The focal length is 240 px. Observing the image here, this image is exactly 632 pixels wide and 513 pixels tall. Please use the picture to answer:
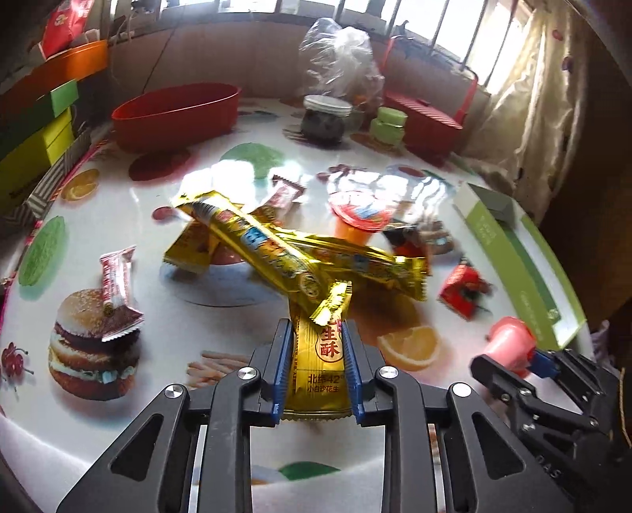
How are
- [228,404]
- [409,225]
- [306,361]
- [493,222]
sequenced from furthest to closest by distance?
[493,222]
[409,225]
[306,361]
[228,404]

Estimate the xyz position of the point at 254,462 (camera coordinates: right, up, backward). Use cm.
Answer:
(-3.2, -10.9, -9.2)

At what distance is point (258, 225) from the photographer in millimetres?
135

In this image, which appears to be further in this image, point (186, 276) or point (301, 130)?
point (301, 130)

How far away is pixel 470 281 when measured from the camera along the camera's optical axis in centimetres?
18.3

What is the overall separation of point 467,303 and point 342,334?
0.456 ft

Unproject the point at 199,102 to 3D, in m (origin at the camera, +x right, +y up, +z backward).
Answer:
(-0.220, 0.296, -0.356)

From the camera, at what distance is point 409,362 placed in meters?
0.15

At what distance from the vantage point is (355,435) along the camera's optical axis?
111 mm

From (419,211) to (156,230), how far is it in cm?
27.2

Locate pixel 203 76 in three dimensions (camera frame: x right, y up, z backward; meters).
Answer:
(-0.251, 0.411, -0.392)

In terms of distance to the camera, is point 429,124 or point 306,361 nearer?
point 306,361

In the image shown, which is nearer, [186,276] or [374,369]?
[374,369]

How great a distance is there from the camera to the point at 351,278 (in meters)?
0.17

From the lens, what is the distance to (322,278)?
0.13m

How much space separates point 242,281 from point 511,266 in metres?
0.27

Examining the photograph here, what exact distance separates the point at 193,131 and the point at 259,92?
0.30 metres

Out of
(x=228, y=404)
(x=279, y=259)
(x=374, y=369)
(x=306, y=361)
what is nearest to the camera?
(x=228, y=404)

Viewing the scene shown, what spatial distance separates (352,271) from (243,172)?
0.17 m

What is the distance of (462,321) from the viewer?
0.576ft

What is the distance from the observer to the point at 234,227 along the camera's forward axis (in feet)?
0.43

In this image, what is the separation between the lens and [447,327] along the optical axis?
0.555 feet

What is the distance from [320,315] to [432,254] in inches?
6.02
